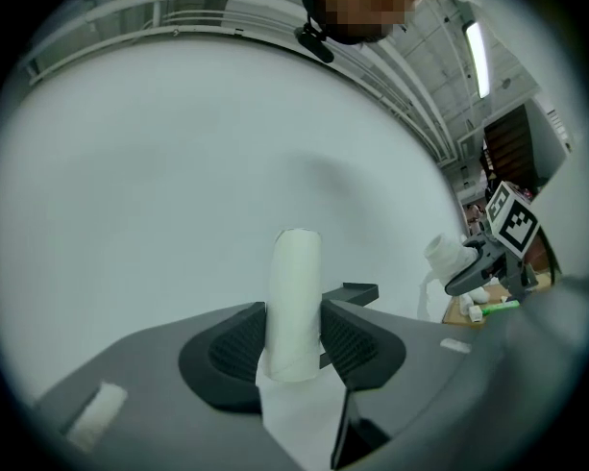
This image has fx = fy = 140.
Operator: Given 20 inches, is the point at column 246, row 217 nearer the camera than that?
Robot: Yes.
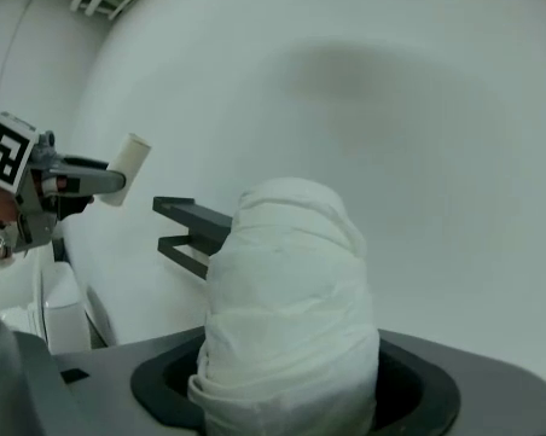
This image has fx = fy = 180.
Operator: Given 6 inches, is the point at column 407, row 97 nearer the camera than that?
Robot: No.
